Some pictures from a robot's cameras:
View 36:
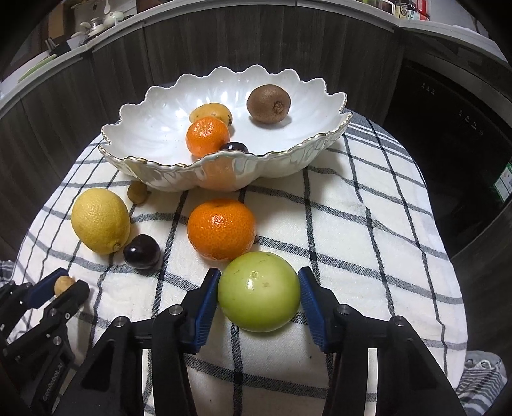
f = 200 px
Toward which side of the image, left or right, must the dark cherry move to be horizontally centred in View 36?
Right.
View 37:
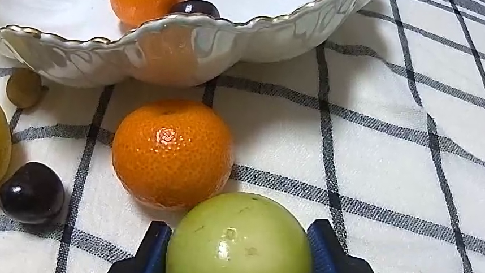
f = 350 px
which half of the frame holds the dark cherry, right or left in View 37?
Left.
